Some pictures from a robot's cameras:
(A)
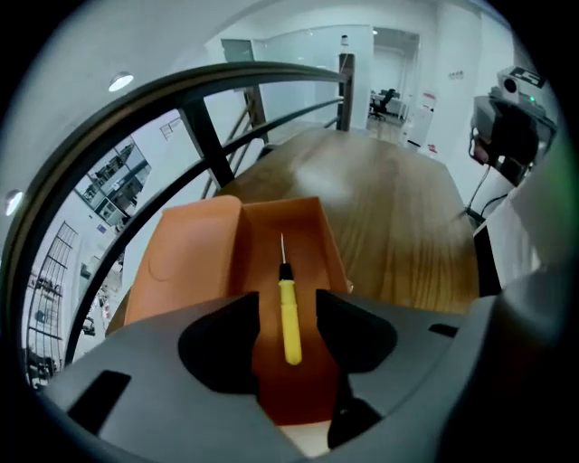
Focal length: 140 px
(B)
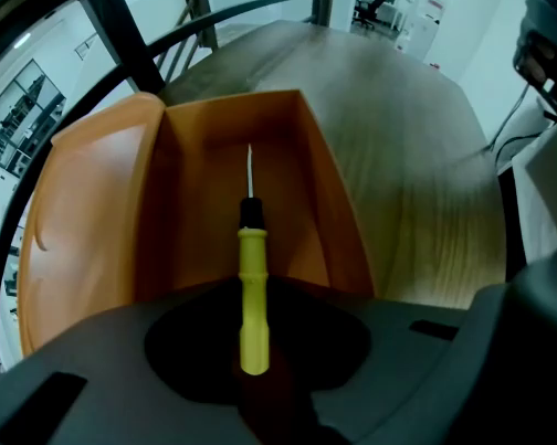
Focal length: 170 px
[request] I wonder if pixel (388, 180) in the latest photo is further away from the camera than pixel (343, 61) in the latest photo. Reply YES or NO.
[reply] NO
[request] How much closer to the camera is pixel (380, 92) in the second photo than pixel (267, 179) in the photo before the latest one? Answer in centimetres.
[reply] 12.6 cm
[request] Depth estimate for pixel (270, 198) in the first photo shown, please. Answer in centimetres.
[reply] 26.5 cm
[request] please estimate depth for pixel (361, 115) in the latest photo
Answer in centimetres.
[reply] 16.3 cm
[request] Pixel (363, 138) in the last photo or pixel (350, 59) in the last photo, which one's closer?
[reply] pixel (363, 138) in the last photo
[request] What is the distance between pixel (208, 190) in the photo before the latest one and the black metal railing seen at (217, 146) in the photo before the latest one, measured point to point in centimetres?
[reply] 214.6 cm
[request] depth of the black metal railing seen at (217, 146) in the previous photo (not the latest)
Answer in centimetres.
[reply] 31.8 cm
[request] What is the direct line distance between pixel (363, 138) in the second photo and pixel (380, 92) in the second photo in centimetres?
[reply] 11.6 cm
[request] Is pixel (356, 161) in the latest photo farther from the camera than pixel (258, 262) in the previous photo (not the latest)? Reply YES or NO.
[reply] NO
